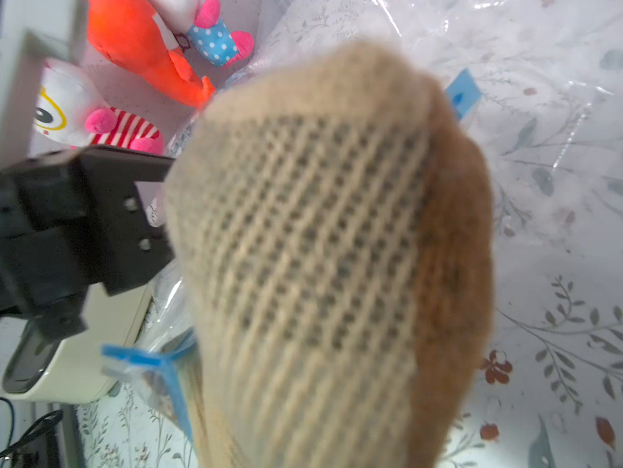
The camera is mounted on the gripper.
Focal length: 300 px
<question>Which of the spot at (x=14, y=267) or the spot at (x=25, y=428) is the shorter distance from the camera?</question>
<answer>spot at (x=14, y=267)</answer>
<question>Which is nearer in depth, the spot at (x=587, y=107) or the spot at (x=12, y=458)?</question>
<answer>spot at (x=587, y=107)</answer>
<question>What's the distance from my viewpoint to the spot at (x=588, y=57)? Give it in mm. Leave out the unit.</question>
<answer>201</answer>
